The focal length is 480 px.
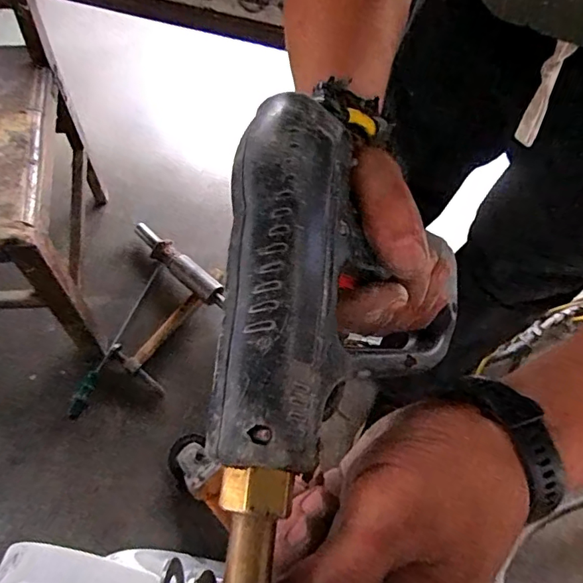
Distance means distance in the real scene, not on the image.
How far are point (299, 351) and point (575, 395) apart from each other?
0.125 metres

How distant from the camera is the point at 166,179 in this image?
4.014ft

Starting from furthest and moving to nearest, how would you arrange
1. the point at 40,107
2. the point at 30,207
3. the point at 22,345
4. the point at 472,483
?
the point at 22,345 → the point at 40,107 → the point at 30,207 → the point at 472,483

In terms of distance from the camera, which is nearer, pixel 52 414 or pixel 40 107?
pixel 40 107

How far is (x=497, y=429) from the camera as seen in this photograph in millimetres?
207

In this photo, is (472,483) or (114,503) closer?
(472,483)

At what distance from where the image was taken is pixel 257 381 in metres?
0.176

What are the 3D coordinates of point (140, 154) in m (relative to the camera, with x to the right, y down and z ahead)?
(-0.409, -0.368, 1.247)

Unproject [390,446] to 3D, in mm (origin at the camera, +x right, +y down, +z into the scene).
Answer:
(40, 63, 201)

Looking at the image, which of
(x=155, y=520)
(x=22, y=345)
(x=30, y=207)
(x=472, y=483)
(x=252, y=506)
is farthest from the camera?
(x=22, y=345)

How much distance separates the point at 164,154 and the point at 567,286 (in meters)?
1.018

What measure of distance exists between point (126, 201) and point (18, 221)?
1.921 ft

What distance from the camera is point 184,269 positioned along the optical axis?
3.410 ft

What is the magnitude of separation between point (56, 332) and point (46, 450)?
0.248 meters

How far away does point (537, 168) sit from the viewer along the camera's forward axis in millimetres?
552

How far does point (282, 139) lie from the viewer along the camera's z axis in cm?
20.6

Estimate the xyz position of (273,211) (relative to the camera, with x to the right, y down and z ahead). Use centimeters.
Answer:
(-0.8, -3.3, 19.7)

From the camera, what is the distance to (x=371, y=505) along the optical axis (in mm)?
183

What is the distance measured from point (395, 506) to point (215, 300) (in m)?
0.879

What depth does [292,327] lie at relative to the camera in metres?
0.188

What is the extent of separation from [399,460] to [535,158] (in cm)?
47.2

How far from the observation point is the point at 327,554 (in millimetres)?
178

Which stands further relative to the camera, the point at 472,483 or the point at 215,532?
the point at 215,532
